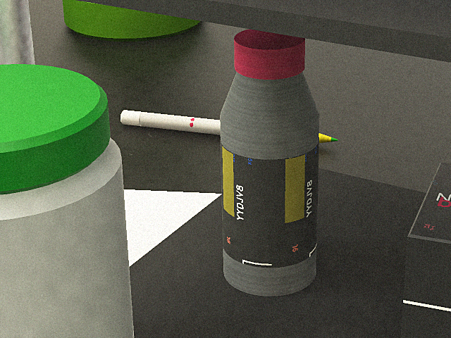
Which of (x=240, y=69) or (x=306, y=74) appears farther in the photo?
(x=306, y=74)

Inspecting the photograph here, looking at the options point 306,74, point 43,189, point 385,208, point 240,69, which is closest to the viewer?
point 43,189

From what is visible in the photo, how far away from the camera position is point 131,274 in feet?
1.587

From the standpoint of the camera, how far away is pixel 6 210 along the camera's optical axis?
0.272 m

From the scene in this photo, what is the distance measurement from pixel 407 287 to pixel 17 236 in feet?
0.535

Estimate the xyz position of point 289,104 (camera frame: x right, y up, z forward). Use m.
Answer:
(0.027, 0.027, 0.431)

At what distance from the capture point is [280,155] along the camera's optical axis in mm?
435

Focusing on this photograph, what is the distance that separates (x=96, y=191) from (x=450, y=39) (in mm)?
109

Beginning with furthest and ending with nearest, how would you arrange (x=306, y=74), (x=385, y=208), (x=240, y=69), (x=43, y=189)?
(x=306, y=74) → (x=385, y=208) → (x=240, y=69) → (x=43, y=189)

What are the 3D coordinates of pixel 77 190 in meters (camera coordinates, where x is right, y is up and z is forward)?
(-0.040, -0.006, 0.281)

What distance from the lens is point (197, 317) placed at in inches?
17.74

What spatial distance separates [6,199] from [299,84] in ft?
0.623

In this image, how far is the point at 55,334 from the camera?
291mm

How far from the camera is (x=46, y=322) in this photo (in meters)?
0.288

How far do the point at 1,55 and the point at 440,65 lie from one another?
0.446 m

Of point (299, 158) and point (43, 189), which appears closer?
point (43, 189)

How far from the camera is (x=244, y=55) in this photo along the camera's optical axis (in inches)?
16.81

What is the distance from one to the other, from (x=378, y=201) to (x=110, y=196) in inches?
10.92

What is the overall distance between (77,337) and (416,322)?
0.144m

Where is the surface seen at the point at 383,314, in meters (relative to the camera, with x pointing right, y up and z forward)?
(0.069, -0.064, 0.450)

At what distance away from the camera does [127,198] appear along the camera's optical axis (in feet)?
1.871

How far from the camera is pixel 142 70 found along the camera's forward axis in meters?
0.754

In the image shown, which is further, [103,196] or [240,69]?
[240,69]
